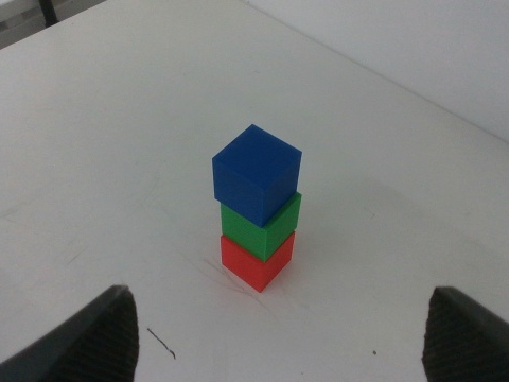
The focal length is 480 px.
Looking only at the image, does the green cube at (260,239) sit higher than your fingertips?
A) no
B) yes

B)

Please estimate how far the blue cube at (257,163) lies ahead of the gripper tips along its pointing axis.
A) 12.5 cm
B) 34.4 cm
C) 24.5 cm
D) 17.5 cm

C)

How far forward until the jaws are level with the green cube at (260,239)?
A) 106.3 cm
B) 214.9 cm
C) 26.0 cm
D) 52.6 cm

C)

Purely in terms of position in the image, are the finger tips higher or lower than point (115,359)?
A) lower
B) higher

B)

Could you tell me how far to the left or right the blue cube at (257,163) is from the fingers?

0.9 cm to the left

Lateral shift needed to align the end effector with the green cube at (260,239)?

0.7 cm to the left

